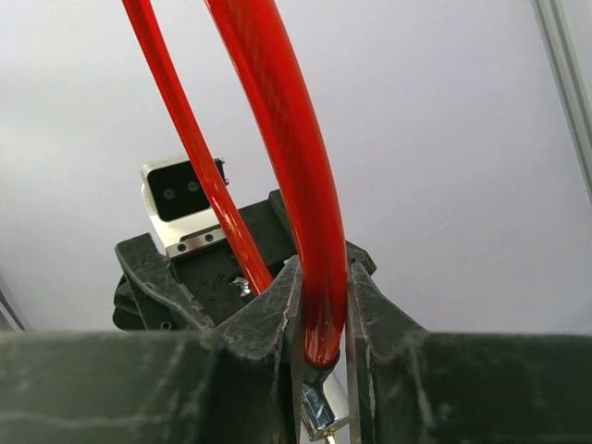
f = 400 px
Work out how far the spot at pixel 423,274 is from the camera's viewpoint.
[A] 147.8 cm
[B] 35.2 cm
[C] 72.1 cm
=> C
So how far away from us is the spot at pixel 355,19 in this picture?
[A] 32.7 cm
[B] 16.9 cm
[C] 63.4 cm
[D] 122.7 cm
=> C
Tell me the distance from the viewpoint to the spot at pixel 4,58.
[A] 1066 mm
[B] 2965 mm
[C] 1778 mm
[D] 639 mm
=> D
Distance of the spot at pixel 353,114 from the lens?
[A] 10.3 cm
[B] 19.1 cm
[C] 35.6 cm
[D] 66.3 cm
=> D
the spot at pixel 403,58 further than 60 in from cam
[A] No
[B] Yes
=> A
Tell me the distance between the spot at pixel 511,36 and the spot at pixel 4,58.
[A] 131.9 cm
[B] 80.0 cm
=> B
